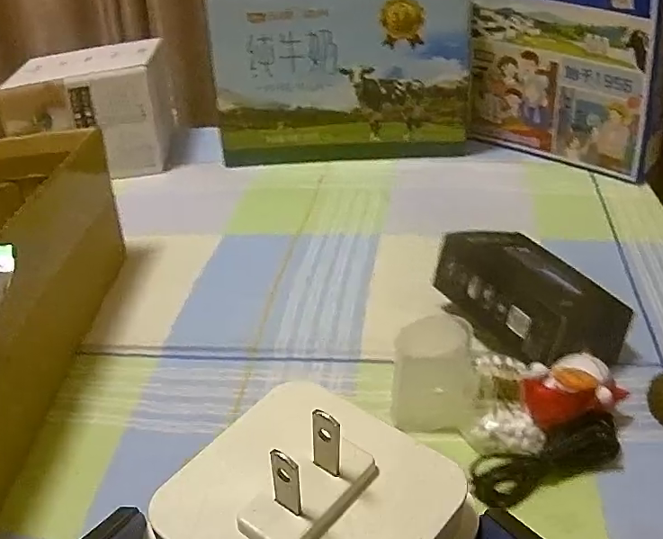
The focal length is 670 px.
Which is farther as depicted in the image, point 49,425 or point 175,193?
point 175,193

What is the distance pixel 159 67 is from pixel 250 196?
21.5 centimetres

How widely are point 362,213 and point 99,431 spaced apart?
33.3 centimetres

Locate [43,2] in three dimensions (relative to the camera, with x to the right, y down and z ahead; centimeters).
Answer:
(-74.3, -72.7, 156.2)

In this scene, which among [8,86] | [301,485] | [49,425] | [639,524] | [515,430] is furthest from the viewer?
[8,86]

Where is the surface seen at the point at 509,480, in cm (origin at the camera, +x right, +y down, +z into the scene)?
(10.2, 11.8, 35.8)

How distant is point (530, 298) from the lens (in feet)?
1.363

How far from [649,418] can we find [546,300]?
0.105 meters

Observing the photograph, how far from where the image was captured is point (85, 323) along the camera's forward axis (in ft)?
1.646

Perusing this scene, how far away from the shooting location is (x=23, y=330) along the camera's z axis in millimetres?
400

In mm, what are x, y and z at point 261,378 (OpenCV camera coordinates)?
(-48, 74, 452)

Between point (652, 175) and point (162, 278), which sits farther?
point (652, 175)

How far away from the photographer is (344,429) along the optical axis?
0.133m

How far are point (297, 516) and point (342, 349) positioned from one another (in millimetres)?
359

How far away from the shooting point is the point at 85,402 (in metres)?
0.438

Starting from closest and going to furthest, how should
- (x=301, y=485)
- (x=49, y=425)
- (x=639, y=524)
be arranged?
1. (x=301, y=485)
2. (x=639, y=524)
3. (x=49, y=425)

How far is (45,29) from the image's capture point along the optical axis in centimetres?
160.4

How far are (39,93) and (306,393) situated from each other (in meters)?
0.667

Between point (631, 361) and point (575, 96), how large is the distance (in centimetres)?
35.2

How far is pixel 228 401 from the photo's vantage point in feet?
1.424

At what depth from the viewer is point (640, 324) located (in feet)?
1.580

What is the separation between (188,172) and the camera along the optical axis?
0.749 m

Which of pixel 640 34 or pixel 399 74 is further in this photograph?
pixel 399 74
